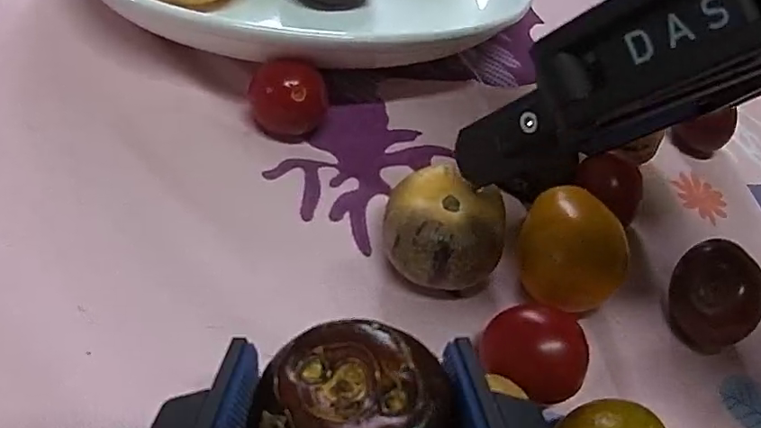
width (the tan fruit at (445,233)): 1.5 inches
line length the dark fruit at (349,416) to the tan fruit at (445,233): 2.9 inches
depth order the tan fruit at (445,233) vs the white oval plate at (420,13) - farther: the white oval plate
